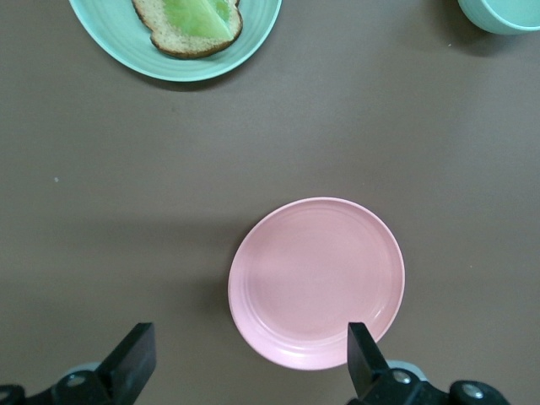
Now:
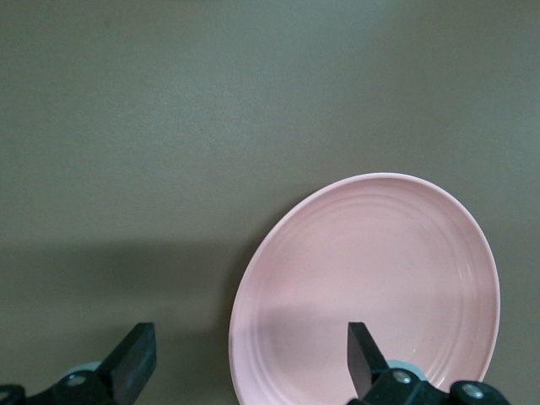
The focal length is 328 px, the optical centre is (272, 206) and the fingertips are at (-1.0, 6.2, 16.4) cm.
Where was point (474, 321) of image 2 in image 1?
[388, 293]
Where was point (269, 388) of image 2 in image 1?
[255, 318]
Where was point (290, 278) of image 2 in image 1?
[269, 254]
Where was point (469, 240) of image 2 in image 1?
[386, 242]
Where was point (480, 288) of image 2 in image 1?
[393, 273]
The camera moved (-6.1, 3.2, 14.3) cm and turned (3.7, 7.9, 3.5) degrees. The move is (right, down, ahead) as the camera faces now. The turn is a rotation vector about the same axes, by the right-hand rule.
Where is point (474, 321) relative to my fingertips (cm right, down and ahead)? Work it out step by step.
Same point in image 1: (388, 293)
Lens distortion: small
Without the rotation = (388, 293) rotated by (-3.7, -7.9, -3.5) degrees = (346, 306)
Disparity in x = 346 − 474 = -128 px
Pixels from centre = 346 − 272 = 74 px
Depth = (focal length × move right − pixels from centre × move ahead) / disparity = (328 × (-6.1) − 74 × 14.3) / (-128) = (-2000.8 − 1058.2) / (-128) = -3059 / (-128) = 23.9 cm
Right of the camera ≈ 14.9 cm
Down from the camera ≈ 8.5 cm
From the fingertips = (right, down, depth) − fingertips = (14.9, 8.5, 23.9) − (-1.0, 6.2, 16.4) = (15.9, 2.3, 7.5) cm
Between the fingers? no
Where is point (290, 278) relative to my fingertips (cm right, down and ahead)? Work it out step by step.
Same point in image 1: (269, 254)
Lens distortion: small
Without the rotation = (269, 254) rotated by (-3.7, -7.9, -3.5) degrees = (227, 278)
Disparity in x = 227 − 290 = -63 px
Pixels from centre = 227 − 272 = -45 px
Depth = (focal length × move right − pixels from centre × move ahead) / disparity = (328 × (-6.1) − (-45) × 14.3) / (-63) = (-2000.8 − (-643.5)) / (-63) = -1357.3 / (-63) = 21.5 cm
Right of the camera = (x − centre x) × depth / focal length = (290 − 272) × 21.5 / 328 = 1.2 cm
Down from the camera = (y − centre y) × depth / focal length = (278 − 206) × 21.5 / 328 = 4.7 cm
From the fingertips = (right, down, depth) − fingertips = (1.2, 4.7, 21.5) − (-1.0, 6.2, 16.4) = (2.2, -1.5, 5.1) cm
Between the fingers? no
